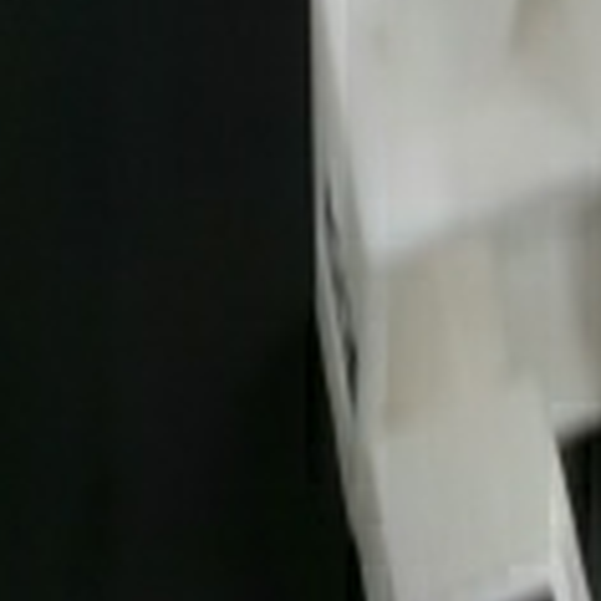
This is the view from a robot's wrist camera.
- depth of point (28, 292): 6.7 inches
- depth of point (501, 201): 3.7 inches
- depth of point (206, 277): 6.7 inches
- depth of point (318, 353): 6.5 inches
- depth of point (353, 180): 3.8 inches
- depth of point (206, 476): 6.3 inches
